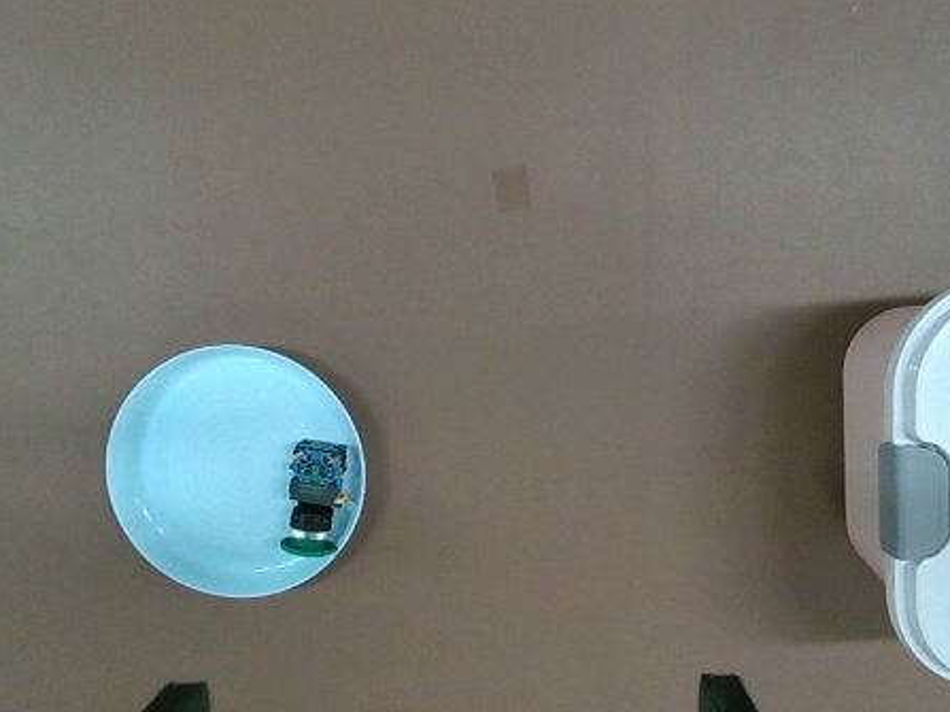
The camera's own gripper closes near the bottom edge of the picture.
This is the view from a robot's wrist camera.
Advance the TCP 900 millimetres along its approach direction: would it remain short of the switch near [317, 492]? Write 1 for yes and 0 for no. 0
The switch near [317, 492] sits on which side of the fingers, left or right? Left.
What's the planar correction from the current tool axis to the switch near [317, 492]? Left 127 millimetres; down 51 millimetres.
